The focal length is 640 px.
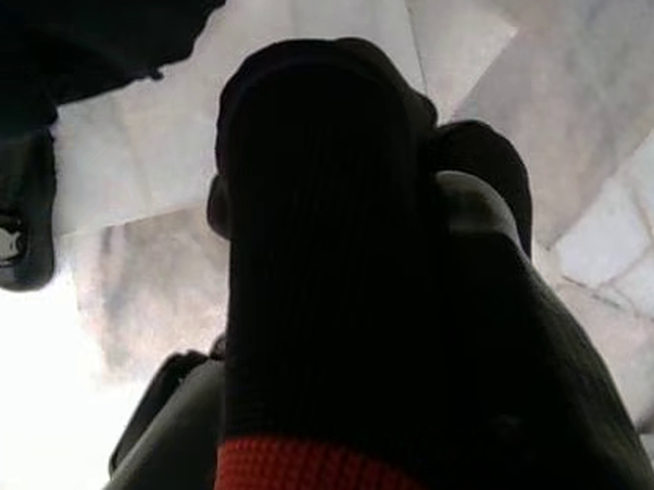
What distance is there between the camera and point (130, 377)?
2.278 feet

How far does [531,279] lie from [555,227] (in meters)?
0.627

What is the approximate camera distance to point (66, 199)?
65.2cm

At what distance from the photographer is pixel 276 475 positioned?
2.67 inches

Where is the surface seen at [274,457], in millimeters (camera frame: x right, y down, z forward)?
(-5, 22, 69)

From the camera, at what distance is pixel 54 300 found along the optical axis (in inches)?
26.71

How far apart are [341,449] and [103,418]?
0.705m

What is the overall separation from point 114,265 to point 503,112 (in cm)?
42.8

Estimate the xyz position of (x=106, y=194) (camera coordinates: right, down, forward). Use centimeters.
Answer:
(-22.5, -5.2, 64.8)

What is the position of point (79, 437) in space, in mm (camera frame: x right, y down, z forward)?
(-270, 208, 714)

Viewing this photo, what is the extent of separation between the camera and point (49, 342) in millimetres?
690

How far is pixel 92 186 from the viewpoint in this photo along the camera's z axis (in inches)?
25.47

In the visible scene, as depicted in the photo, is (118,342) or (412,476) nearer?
(412,476)

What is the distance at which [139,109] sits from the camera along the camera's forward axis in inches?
24.65

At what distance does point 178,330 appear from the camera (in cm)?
67.8

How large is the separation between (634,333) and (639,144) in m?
0.198

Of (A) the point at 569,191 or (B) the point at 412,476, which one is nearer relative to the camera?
(B) the point at 412,476

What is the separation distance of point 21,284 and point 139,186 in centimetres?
15.7

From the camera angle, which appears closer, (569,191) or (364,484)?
(364,484)

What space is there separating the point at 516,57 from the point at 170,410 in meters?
0.590

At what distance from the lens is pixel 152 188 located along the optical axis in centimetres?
64.4
